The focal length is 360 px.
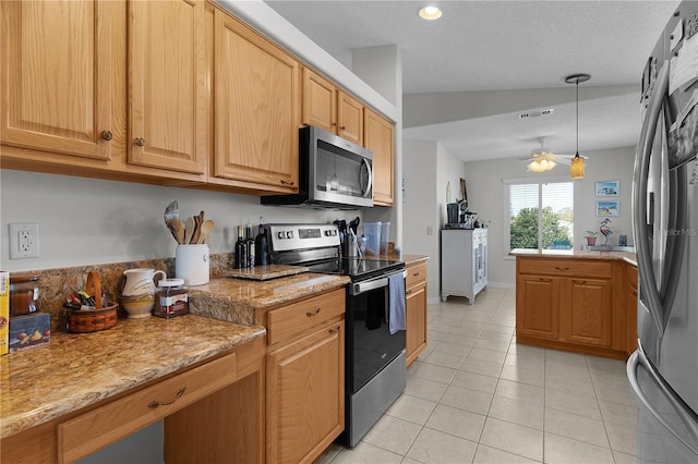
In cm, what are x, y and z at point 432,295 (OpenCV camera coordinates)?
(129, 99, 561)

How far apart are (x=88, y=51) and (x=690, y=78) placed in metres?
1.72

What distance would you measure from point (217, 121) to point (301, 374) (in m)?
1.18

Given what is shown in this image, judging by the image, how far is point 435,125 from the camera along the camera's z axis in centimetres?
461

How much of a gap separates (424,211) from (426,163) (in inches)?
29.1

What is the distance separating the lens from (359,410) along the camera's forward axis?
201 cm

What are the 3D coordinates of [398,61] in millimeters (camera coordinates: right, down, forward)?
(448, -1542, 3271)

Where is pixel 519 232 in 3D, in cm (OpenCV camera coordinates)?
(329, 1, 698)

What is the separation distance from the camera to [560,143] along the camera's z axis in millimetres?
5816

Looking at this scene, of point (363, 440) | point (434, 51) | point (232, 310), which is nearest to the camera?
point (232, 310)

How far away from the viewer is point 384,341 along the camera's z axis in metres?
2.25

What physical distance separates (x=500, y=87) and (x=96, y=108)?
4.06m

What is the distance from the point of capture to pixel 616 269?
126 inches

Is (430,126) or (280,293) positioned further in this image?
(430,126)

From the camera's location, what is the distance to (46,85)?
1.06 m

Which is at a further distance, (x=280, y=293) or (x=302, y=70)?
(x=302, y=70)

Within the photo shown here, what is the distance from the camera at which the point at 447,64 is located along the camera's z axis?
3.53 m

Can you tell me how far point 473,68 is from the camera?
357 cm

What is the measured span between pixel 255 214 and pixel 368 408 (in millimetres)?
1342

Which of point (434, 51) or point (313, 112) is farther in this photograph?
point (434, 51)

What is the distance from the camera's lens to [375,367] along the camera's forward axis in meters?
2.18

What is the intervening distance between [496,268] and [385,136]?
487 cm

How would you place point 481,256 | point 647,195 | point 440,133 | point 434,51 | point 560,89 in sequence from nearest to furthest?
1. point 647,195
2. point 434,51
3. point 560,89
4. point 440,133
5. point 481,256
